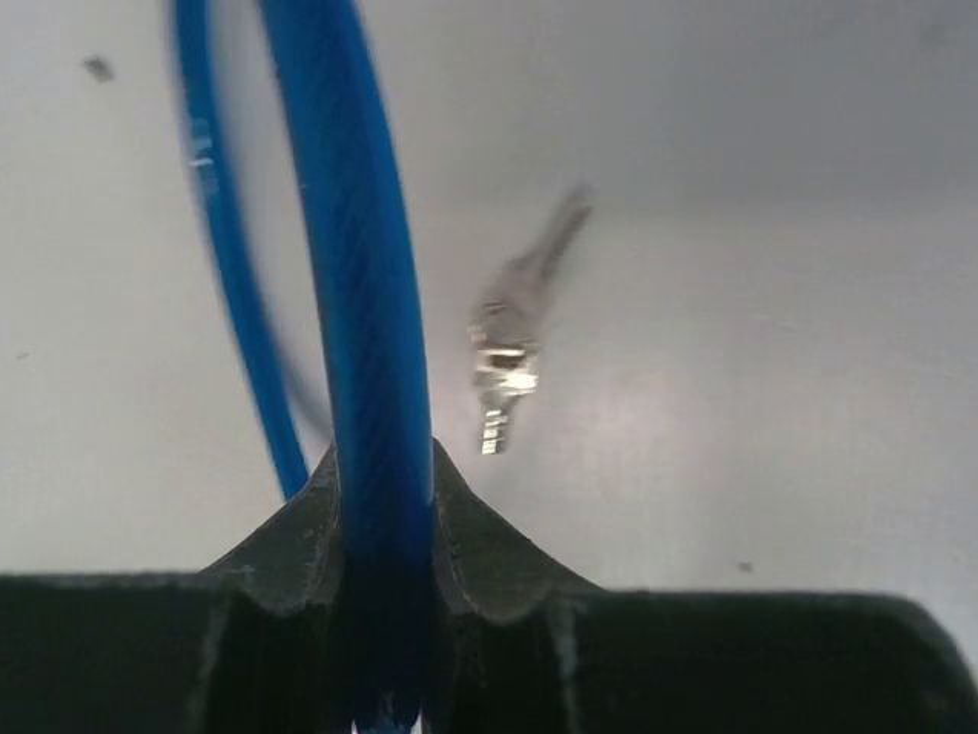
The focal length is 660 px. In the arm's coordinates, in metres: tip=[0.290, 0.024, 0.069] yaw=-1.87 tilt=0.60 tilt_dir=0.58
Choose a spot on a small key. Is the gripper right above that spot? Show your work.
Small key: at (507, 315)
Where the gripper would land: (489, 331)
Offset right in the picture ≈ 0.005 m
Offset up in the picture ≈ 0.007 m
Picture right, in the arm's axes = (cos(yaw), sin(yaw)) = (cos(-1.87), sin(-1.87)) = (-0.295, -0.956)
Picture up, in the arm's axes = (-sin(yaw), cos(yaw)) = (0.956, -0.295)
Move = offset right · picture right + offset up · picture up = 0.005 · (-0.295, -0.956) + 0.007 · (0.956, -0.295) = (0.005, -0.007) m
New position = tip + move = (0.290, 0.024) + (0.005, -0.007) = (0.295, 0.017) m
Distance to move = √(0.005² + (-0.007)²) = 0.009 m
Lined up (within 0.02 m)? 0.009 < 0.02, so yes
